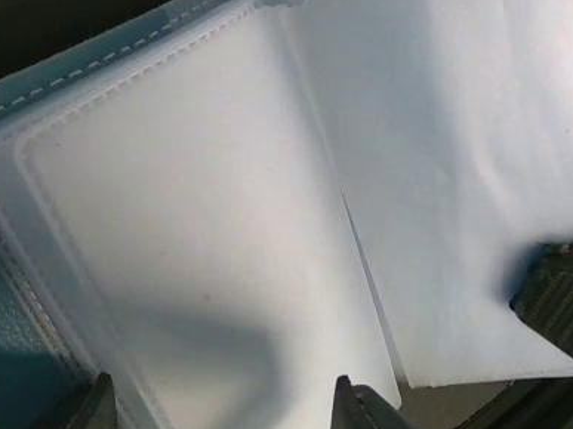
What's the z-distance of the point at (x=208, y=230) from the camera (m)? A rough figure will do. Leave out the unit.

0.10

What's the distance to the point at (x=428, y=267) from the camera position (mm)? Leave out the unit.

133

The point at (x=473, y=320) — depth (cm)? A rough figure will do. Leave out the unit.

14

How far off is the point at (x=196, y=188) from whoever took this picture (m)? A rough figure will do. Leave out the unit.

0.09

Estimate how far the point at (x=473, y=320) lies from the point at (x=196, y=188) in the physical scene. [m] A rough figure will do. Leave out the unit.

0.08

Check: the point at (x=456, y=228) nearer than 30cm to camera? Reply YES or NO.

YES

